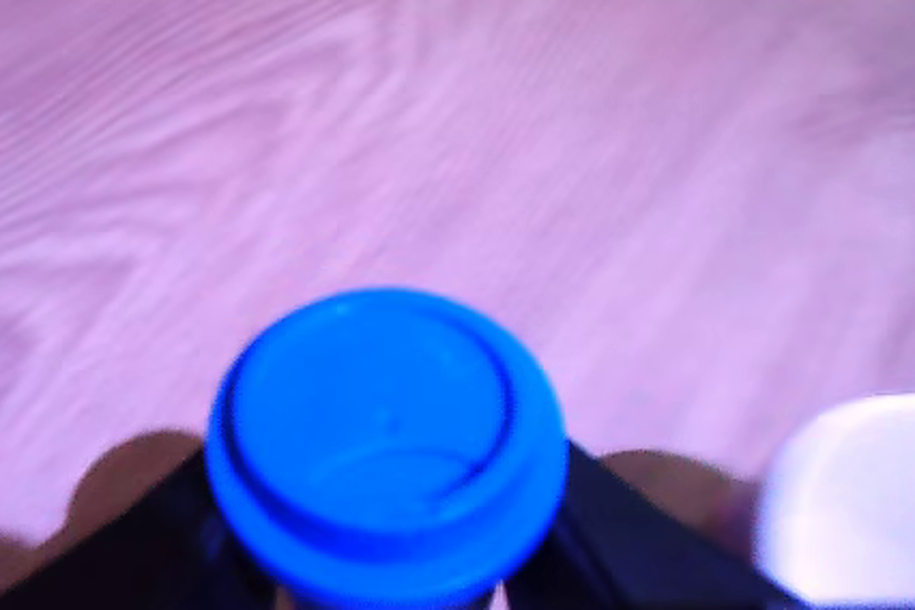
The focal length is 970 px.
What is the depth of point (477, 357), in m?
0.091
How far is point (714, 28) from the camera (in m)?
0.363
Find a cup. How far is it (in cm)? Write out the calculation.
Pixel: (387, 445)
Endpoints: (292, 314), (489, 596)
Apparent size = √((489 − 292)² + (596 − 314)²) = 344 px
Real size ≈ 3.1 cm
Distance = focal length × real size / apparent size = 970 × 3.1 / 344 = 8.7 cm
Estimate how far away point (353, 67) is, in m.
0.306
